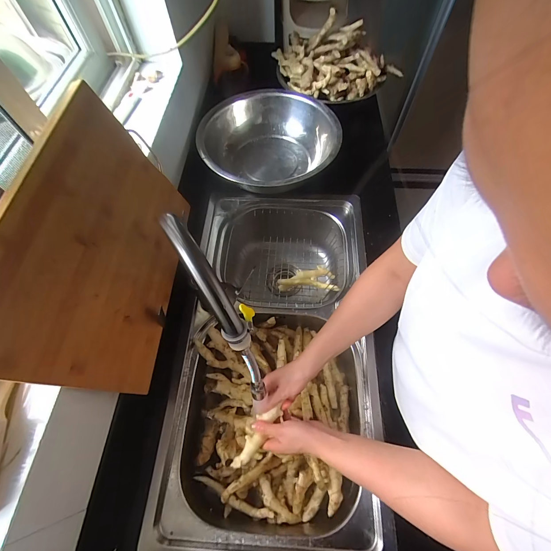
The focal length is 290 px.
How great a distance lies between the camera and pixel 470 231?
0.277 meters

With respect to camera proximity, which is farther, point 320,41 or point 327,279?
point 320,41

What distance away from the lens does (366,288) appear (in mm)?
440

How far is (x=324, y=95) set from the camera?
0.869 m

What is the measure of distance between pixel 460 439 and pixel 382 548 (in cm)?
31.3

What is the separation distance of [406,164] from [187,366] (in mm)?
1723

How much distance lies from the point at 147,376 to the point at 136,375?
22 mm

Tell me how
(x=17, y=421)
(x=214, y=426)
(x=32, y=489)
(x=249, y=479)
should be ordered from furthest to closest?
(x=214, y=426), (x=249, y=479), (x=32, y=489), (x=17, y=421)

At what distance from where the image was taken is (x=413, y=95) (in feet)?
4.625

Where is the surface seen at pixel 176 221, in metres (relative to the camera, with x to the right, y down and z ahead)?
(-0.113, -0.061, 0.325)

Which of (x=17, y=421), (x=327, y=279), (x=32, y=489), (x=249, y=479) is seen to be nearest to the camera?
(x=17, y=421)

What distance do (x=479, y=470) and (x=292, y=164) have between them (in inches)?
31.17

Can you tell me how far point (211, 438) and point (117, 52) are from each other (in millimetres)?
902

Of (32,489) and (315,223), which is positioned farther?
(315,223)

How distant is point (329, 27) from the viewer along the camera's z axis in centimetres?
85.6

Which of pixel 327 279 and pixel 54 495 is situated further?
pixel 327 279

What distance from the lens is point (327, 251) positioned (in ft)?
2.658

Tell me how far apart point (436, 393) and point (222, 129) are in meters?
0.839

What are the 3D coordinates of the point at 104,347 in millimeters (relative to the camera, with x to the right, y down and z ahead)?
(-244, 103, 408)

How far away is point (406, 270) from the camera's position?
41.0 cm

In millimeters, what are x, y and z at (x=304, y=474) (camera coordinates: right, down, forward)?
(58, 389, 557)

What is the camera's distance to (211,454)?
22.30 inches

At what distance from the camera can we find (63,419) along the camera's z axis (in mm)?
431
